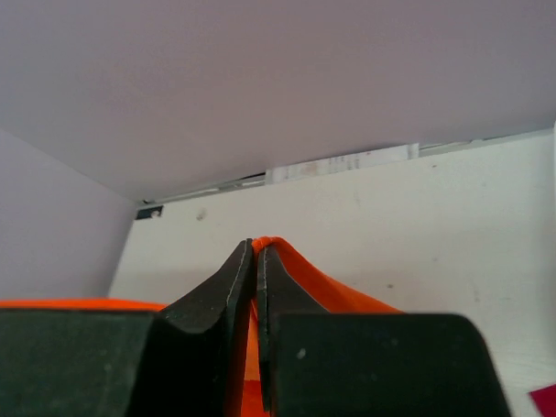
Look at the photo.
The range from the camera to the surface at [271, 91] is fifty-seven centimetres.
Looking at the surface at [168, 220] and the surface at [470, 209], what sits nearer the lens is the surface at [470, 209].
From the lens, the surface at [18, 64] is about fifty-nine centimetres away.
